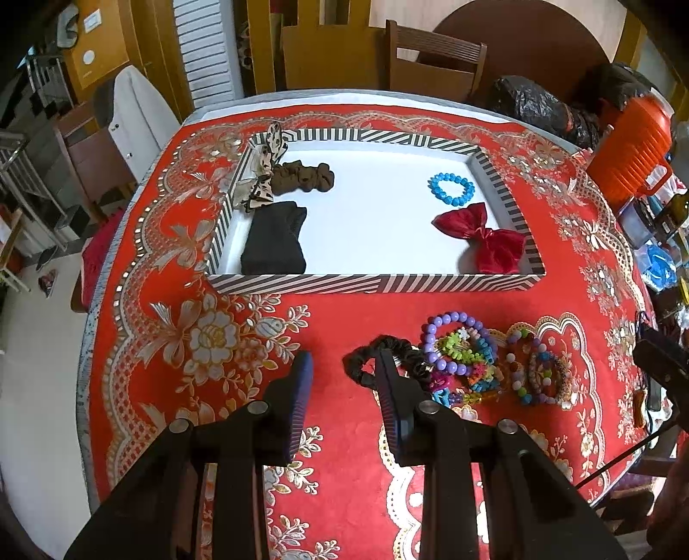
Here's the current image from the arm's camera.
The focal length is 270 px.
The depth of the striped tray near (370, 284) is 22 centimetres.
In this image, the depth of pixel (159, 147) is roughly 60 centimetres.
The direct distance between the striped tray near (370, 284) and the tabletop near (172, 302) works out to 19 centimetres.
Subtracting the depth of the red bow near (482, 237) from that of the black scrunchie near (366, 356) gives -4 centimetres.
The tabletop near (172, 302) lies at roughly 22 centimetres from the camera.
